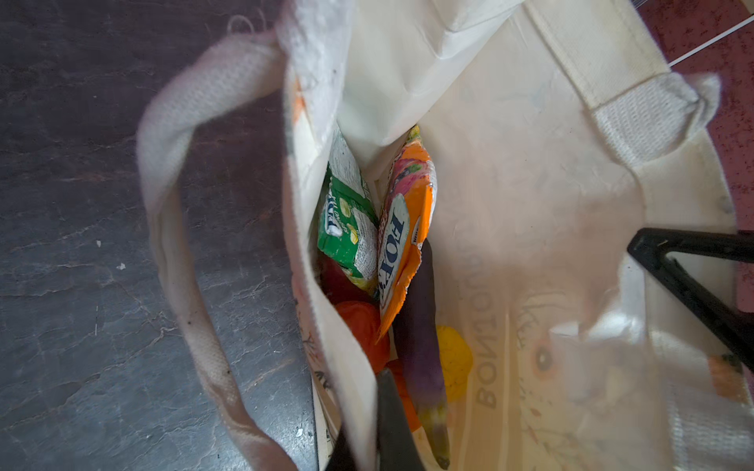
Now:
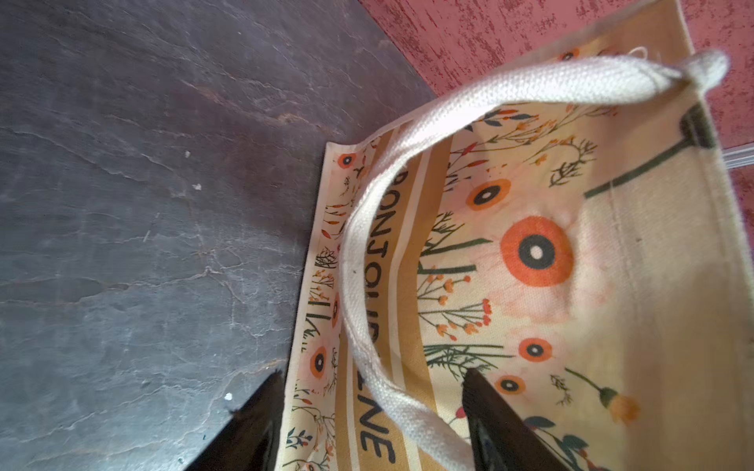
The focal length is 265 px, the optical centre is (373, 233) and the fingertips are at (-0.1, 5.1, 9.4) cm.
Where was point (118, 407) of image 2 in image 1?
[135, 461]
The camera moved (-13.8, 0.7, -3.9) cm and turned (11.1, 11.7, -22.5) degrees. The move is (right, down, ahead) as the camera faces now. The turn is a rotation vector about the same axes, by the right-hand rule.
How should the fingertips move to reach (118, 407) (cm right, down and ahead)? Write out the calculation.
Same point in image 1: (135, 461)
Lens distortion: small
Corrected for the turn = (135, 461) rotated by (-11.1, -11.7, 22.5) degrees = (-202, 475)
Disparity in x = -202 - 118 = -320 px
Pixels from centre = -202 - 373 = -575 px
Depth = (focal length * move right - pixels from centre * move ahead) / disparity = (265 * (-13.8) - (-575) * (-3.9)) / (-320) = (-3657 - 2242.5) / (-320) = -5899.5 / (-320) = 18.4 cm
Right of the camera ≈ -17.8 cm
Down from the camera ≈ 11.3 cm
From the fingertips = (right, down, depth) - fingertips = (-17.8, 11.3, 18.4) - (-0.1, 5.1, 9.4) = (-17.7, 6.2, 9.0) cm
Between the fingers? no
